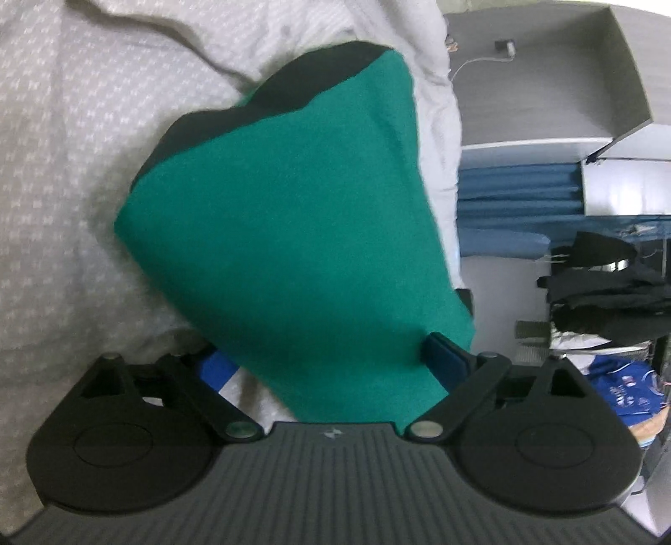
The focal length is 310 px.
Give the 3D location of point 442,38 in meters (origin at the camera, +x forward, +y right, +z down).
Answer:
(0.452, 0.201, -0.429)

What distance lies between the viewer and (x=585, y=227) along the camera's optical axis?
1468 millimetres

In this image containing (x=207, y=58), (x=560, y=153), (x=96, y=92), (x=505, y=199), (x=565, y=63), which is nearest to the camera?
(x=96, y=92)

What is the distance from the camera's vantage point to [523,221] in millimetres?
1704

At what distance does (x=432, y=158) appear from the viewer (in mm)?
548

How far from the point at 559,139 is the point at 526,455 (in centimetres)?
139.1

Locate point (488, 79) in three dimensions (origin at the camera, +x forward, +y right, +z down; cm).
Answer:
(104.9, 65.2, -79.1)

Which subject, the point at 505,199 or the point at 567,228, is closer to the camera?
the point at 567,228

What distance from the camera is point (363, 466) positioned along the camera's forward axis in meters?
0.048

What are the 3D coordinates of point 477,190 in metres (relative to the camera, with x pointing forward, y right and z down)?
(1.864, 0.928, -0.484)

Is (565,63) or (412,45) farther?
(565,63)

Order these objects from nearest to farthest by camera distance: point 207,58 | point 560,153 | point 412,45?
point 207,58 → point 412,45 → point 560,153

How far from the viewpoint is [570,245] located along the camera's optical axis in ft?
4.714

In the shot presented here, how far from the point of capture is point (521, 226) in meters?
1.722

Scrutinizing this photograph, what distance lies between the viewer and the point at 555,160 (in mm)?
1423

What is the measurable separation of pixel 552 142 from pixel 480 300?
1.305m

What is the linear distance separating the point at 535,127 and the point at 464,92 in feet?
1.119

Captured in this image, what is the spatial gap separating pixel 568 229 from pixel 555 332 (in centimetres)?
68.8

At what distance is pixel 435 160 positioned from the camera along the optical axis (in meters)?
0.563

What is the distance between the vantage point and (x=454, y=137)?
1.935ft

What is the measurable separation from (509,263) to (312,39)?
6.763 ft

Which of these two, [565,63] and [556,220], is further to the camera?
[556,220]

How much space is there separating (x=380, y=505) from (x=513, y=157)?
1.739 metres
